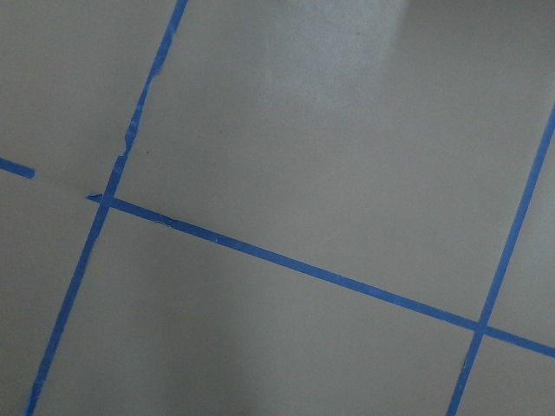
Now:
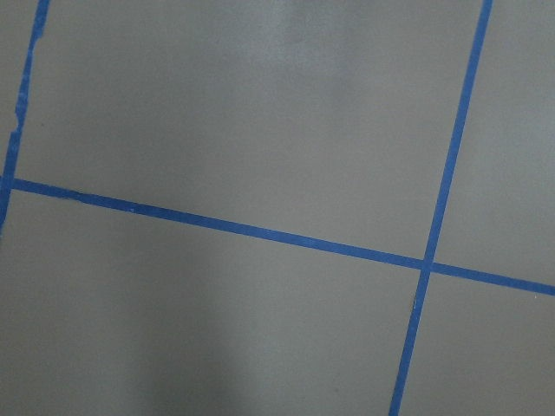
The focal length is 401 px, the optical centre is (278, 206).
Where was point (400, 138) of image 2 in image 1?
[469, 205]
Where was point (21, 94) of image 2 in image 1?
[132, 123]
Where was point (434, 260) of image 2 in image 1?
[488, 323]
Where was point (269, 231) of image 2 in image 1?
[338, 277]
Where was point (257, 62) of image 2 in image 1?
[347, 121]
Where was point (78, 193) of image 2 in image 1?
[170, 219]
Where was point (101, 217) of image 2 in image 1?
[186, 244]
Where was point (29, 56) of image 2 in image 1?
[145, 90]
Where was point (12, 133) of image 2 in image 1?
[119, 157]
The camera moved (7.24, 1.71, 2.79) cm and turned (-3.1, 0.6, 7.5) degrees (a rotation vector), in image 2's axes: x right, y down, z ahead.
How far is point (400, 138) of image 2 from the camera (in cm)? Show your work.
In image 1: (469, 205)
Lens distortion: small
Corrected for the turn = (469, 205) rotated by (3.1, -0.6, -7.5) degrees = (461, 159)
Shift in x = 461 - 400 = 61 px
Pixels from centre = 461 - 278 = 183 px
Depth = (focal length × move right - pixels from centre × move ahead) / shift = (401 × 7.24 - 183 × 2.79) / 61 = (2903.24 - 510.57) / 61 = 2392.67 / 61 = 39.2 cm
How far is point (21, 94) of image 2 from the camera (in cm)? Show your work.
In image 1: (132, 123)
Lens distortion: small
Corrected for the turn = (132, 123) rotated by (3.1, -0.6, -7.5) degrees = (114, 120)
Shift in x = 114 - 21 = 93 px
Pixels from centre = 114 - 278 = -164 px
Depth = (focal length × move right - pixels from centre × move ahead) / shift = (401 × 7.24 - (-164) × 2.79) / 93 = (2903.24 - (-457.56)) / 93 = 3360.8 / 93 = 36.1 cm
